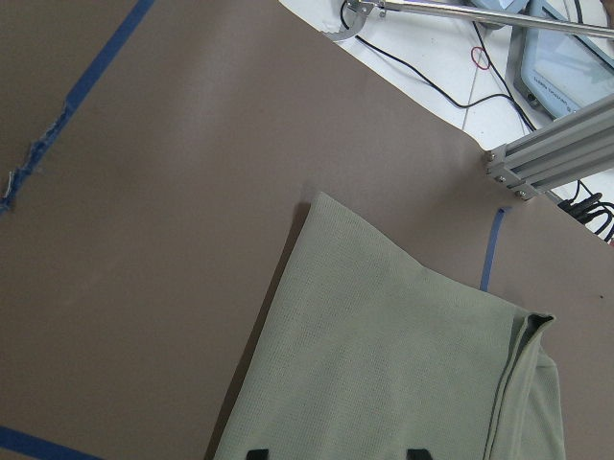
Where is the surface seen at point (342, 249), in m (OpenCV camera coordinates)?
(0.031, 0.015, 0.388)

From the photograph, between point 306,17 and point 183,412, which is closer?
point 183,412

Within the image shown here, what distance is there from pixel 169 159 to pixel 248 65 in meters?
0.117

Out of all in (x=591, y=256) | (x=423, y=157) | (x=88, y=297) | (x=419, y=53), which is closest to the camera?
(x=88, y=297)

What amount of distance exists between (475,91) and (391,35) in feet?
0.541

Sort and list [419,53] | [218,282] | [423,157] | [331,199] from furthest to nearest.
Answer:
[419,53] > [423,157] > [331,199] > [218,282]

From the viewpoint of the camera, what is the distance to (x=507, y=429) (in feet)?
1.383

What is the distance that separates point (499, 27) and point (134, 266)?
2.392ft

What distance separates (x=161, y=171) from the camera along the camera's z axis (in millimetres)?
331

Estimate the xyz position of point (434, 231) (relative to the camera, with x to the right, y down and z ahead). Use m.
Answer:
(0.125, -0.001, 0.442)

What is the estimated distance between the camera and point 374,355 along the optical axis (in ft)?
1.230

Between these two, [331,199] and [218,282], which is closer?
[218,282]

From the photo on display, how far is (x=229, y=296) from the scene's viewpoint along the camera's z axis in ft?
1.089

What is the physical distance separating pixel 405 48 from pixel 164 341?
0.541 meters

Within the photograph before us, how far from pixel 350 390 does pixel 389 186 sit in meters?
0.191

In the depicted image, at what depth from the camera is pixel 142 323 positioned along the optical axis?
11.79 inches

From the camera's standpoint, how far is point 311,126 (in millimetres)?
404

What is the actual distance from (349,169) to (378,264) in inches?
3.59

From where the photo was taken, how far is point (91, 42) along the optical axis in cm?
33.0

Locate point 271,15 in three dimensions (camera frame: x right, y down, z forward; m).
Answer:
(-0.034, -0.201, 0.412)

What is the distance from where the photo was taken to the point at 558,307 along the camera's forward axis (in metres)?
0.501

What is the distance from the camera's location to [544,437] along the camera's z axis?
44.1 cm
